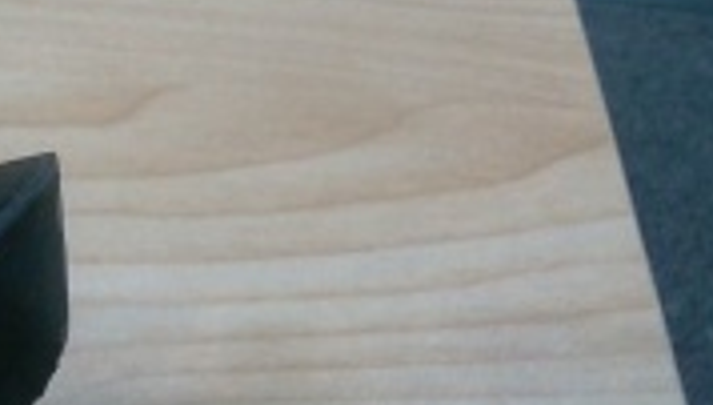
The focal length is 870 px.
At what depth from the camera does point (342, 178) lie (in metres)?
0.167

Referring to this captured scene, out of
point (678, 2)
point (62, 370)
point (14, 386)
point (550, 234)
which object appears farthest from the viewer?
point (678, 2)

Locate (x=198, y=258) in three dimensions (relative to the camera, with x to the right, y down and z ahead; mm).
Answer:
(-28, 10, 151)

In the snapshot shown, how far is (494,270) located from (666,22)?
4.027 feet

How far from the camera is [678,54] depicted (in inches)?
48.32

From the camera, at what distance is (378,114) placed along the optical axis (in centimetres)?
18.0

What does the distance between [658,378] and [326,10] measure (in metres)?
0.109

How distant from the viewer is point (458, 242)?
15.9 centimetres

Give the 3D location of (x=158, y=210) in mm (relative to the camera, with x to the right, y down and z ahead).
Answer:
(-36, 1, 157)

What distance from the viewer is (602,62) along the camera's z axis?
120.1 cm

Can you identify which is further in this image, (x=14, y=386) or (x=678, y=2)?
(x=678, y=2)

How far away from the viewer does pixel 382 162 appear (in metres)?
0.171

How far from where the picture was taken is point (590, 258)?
0.524 ft

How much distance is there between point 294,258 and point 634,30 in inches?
47.48

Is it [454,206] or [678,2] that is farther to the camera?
[678,2]

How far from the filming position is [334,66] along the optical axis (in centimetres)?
19.0

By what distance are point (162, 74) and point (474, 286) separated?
0.080 metres

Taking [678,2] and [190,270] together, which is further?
[678,2]

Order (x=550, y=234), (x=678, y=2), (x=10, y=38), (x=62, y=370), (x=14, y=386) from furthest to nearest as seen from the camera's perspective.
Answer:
(x=678, y=2), (x=10, y=38), (x=550, y=234), (x=62, y=370), (x=14, y=386)

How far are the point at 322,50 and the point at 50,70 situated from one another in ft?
0.193

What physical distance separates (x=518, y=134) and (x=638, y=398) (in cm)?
6.0

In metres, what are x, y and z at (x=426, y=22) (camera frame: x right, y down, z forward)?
(0.016, -0.042, 0.203)

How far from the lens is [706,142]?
110.9cm
